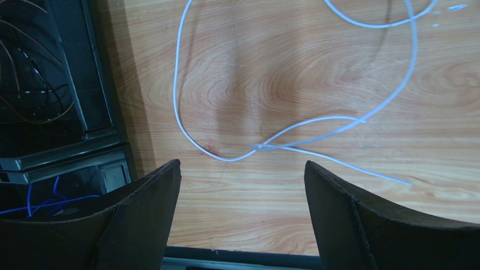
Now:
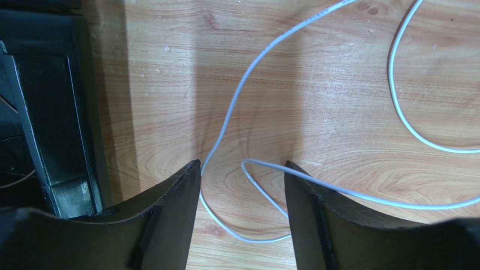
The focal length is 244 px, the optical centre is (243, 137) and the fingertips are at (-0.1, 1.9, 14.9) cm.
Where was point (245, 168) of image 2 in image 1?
[220, 82]
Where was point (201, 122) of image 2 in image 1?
[181, 47]
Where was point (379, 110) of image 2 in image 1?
[312, 5]
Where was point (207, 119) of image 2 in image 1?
[185, 43]
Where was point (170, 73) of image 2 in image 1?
[153, 12]
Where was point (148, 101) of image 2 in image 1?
[142, 38]
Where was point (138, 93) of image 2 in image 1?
[134, 33]
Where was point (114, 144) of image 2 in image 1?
[124, 81]
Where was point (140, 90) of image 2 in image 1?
[135, 31]
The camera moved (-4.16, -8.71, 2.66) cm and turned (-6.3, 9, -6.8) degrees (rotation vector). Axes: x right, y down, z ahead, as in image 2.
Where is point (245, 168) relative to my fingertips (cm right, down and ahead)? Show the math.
Match in image 1: (220, 82)
Lens distortion: small
Corrected for the turn = (220, 82) rotated by (6.3, -9, 6.8) degrees = (188, 46)
Parallax in y = 46 − 168 = -122 px
Pixels from centre = 46 − 137 = -91 px
Depth = (focal length × move down − pixels from centre × move ahead) ÷ parallax = (244 × (-8.71) − (-91) × 2.66) ÷ (-122) = (-2125.24 − (-242.06)) ÷ (-122) = -1883.18 ÷ (-122) = 15.4 cm
Right of the camera = (x − centre x) × depth ÷ focal length = (245 − 243) × 15.4 ÷ 244 = 0.1 cm
Down from the camera = (y − centre y) × depth ÷ focal length = (168 − 137) × 15.4 ÷ 244 = 2.0 cm
From the fingertips = (right, down, depth) − fingertips = (0.1, 2.0, 15.4) − (-0.1, 1.9, 14.9) = (0.2, 0.1, 0.5) cm
Between the fingers? yes
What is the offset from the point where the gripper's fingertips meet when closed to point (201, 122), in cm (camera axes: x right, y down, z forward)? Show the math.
Match in image 1: (181, 47)
Lens distortion: small
Corrected for the turn = (181, 47) rotated by (6.3, -9, 6.8) degrees = (148, -1)
Parallax in y = -1 − 122 = -123 px
Pixels from centre = -1 − 137 = -138 px
Depth = (focal length × move down − pixels from centre × move ahead) ÷ parallax = (244 × (-8.71) − (-138) × 2.66) ÷ (-123) = (-2125.24 − (-367.08)) ÷ (-123) = -1758.16 ÷ (-123) = 14.3 cm
Right of the camera = (x − centre x) × depth ÷ focal length = (201 − 243) × 14.3 ÷ 244 = -2.5 cm
Down from the camera = (y − centre y) × depth ÷ focal length = (122 − 137) × 14.3 ÷ 244 = -0.9 cm
From the fingertips = (right, down, depth) − fingertips = (-2.5, -0.9, 14.3) − (-0.1, 1.9, 14.9) = (-2.4, -2.8, -0.6) cm
Between the fingers? no
